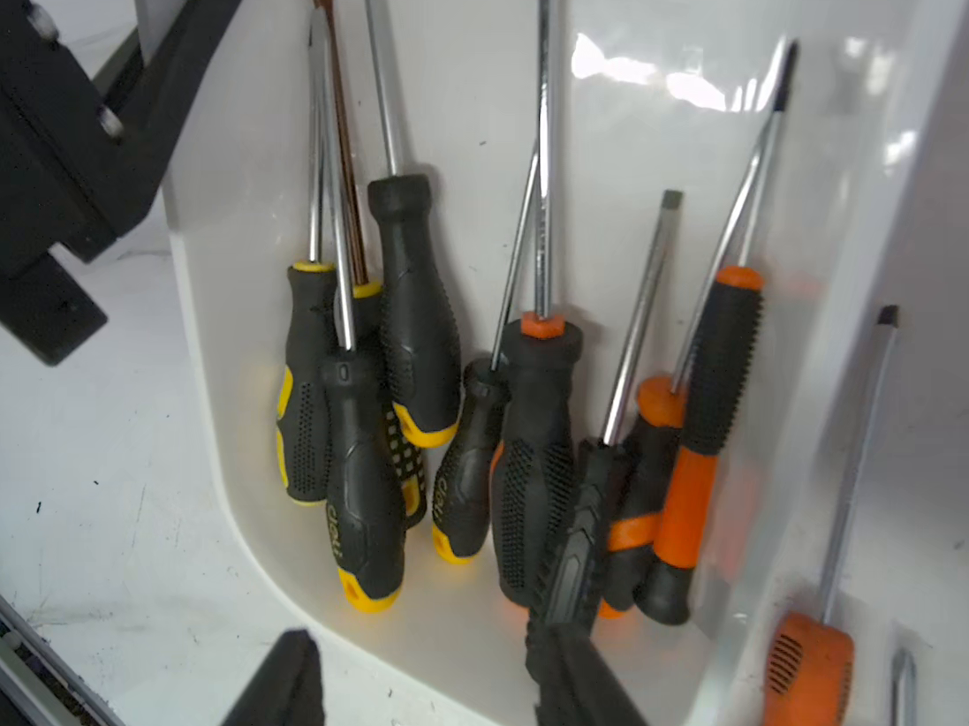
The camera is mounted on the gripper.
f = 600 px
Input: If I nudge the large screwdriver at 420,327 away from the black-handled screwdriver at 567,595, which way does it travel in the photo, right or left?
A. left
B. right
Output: A.
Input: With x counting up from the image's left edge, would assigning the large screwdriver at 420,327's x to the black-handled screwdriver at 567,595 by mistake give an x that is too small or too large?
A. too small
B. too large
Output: A.
